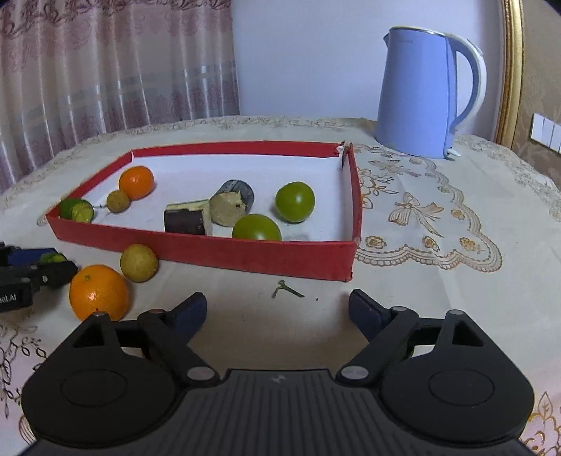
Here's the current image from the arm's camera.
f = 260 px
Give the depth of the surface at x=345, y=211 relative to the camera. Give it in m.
It's roughly 0.233 m from the lens.
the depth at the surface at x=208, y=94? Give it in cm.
It's about 115.8 cm away.
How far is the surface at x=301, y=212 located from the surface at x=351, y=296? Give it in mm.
~103 mm
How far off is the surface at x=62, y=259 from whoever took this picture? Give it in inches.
It's 6.7 in away.
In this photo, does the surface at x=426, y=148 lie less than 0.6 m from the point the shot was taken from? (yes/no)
yes
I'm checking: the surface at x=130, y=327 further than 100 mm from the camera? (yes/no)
no
